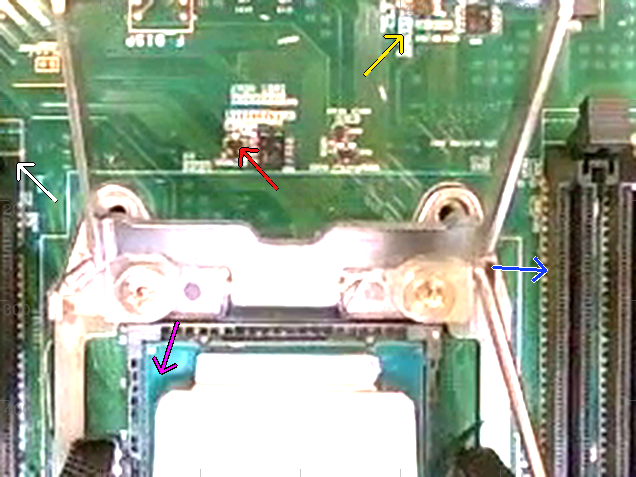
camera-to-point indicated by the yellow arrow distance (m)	0.163
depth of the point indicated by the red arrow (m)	0.162
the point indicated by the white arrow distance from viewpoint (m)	0.158
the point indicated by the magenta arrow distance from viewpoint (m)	0.157
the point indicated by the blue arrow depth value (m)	0.166
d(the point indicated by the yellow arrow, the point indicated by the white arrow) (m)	0.067
